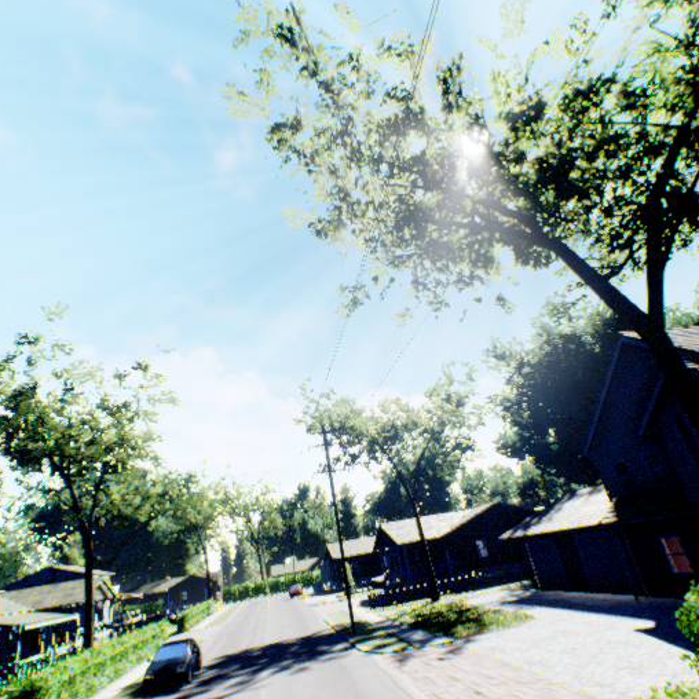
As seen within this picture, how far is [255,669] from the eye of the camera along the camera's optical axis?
767 inches

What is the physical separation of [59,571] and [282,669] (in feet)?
203

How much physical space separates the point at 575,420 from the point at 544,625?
36516mm

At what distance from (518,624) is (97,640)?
47370 millimetres

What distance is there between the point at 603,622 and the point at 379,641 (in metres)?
9.71

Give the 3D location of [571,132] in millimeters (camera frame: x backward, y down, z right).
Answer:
(-11771, -5601, 5783)

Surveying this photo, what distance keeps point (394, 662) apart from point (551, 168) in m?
18.1

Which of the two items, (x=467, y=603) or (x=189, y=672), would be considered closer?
(x=189, y=672)

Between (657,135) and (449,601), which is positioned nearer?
(657,135)

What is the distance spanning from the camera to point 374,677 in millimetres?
14650

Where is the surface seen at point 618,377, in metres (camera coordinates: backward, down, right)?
(-21.29, 1.42, 12.98)

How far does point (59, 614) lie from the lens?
3963 cm

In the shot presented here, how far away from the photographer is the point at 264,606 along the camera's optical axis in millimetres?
58479

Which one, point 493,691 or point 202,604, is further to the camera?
point 202,604

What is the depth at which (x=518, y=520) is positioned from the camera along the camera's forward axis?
42.9 meters

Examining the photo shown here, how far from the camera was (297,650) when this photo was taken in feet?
73.3

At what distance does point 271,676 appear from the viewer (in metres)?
17.5

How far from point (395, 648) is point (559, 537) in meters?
13.5

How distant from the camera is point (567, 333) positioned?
54.0 meters

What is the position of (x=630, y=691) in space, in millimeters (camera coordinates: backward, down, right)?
(-9923, 7975, 6546)

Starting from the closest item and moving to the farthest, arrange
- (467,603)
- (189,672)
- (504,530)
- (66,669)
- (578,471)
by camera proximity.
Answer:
(66,669)
(189,672)
(467,603)
(504,530)
(578,471)

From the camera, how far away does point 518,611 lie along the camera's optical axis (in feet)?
72.8

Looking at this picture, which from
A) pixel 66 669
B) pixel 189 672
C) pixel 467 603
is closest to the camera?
pixel 66 669
